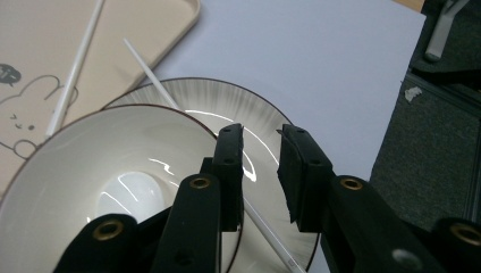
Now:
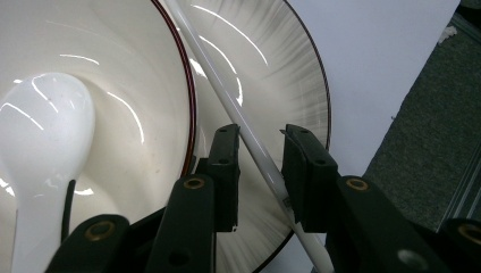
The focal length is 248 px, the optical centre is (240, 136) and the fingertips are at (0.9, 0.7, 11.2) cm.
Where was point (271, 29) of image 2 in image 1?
[272, 128]
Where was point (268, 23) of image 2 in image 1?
[269, 125]
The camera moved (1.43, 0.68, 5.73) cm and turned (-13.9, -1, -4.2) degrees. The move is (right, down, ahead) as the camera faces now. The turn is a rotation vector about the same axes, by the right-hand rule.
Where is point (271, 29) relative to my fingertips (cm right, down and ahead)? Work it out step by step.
Same point in image 1: (272, 128)
Lens distortion: small
Corrected for the turn = (272, 128) rotated by (13.9, 1, 4.2) degrees = (280, 69)
Shift in y = 69 - 29 = 40 px
Pixels from centre = 69 - 136 = -67 px
Depth = (focal length * move down - pixels from centre * move ahead) / shift = (248 * 0.68 - (-67) * 5.73) / 40 = (168.64 - (-383.91)) / 40 = 552.55 / 40 = 13.8 cm
Right of the camera = (x - centre x) * depth / focal length = (271 - 240) * 13.8 / 248 = 1.7 cm
Down from the camera = (y - centre y) * depth / focal length = (29 - 136) * 13.8 / 248 = -6.0 cm
Offset = (right, down, depth) - fingertips = (1.7, -6.0, 13.8) - (0.9, 0.7, 11.2) = (0.8, -6.7, 2.6) cm
If I closed now, would that point be between the fingertips? no
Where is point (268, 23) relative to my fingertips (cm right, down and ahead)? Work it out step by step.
Same point in image 1: (269, 125)
Lens distortion: small
Corrected for the turn = (269, 125) rotated by (13.9, 1, 4.2) degrees = (278, 65)
Shift in y = 65 - 23 = 42 px
Pixels from centre = 65 - 136 = -71 px
Depth = (focal length * move down - pixels from centre * move ahead) / shift = (248 * 0.68 - (-71) * 5.73) / 42 = (168.64 - (-406.83)) / 42 = 575.47 / 42 = 13.7 cm
Right of the camera = (x - centre x) * depth / focal length = (268 - 240) * 13.7 / 248 = 1.5 cm
Down from the camera = (y - centre y) * depth / focal length = (23 - 136) * 13.7 / 248 = -6.2 cm
Offset = (right, down, depth) - fingertips = (1.5, -6.2, 13.7) - (0.9, 0.7, 11.2) = (0.6, -6.9, 2.5) cm
If I closed now, would that point be between the fingertips? no
